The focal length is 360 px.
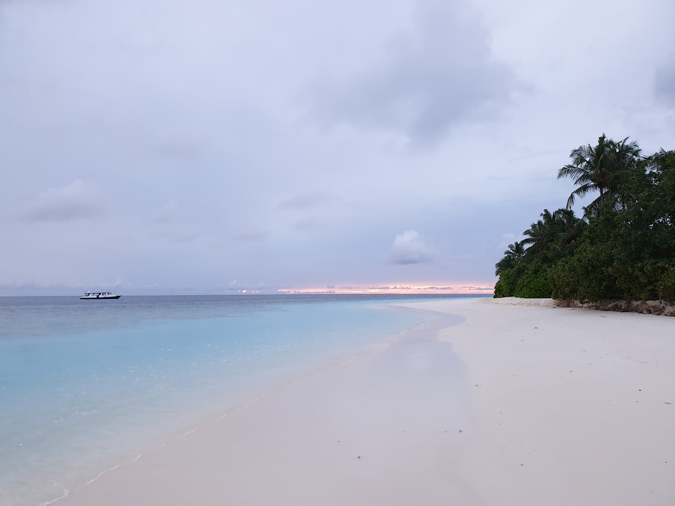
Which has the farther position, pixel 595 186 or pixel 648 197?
pixel 595 186

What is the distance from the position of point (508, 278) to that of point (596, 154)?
19785mm

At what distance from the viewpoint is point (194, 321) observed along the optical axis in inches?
1238

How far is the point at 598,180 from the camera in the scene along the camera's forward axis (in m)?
29.3

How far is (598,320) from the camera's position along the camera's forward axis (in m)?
15.8

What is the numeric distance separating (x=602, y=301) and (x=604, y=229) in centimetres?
406

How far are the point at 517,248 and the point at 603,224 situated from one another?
160ft

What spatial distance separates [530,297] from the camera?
36.8 meters

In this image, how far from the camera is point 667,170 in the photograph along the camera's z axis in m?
16.4

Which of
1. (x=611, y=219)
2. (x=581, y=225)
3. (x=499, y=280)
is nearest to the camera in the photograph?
(x=611, y=219)

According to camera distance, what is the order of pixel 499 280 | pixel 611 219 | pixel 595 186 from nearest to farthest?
pixel 611 219, pixel 595 186, pixel 499 280

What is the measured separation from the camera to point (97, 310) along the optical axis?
5372 centimetres

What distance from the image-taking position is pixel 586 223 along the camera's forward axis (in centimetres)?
3569

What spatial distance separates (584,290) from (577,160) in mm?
15892

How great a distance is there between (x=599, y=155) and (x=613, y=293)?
15.7 meters

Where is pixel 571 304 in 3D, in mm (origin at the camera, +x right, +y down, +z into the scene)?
(15358, 3365, 23953)

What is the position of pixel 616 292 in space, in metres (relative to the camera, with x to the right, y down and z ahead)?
(14.58, 2.08, 19.06)

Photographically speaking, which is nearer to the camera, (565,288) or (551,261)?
(565,288)

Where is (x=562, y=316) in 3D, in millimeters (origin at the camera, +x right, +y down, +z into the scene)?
(11685, 3290, 18906)

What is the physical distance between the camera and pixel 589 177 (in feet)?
96.5

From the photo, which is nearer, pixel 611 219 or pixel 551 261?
pixel 611 219

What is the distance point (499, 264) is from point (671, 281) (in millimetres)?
55282

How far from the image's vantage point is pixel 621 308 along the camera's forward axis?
60.4 ft
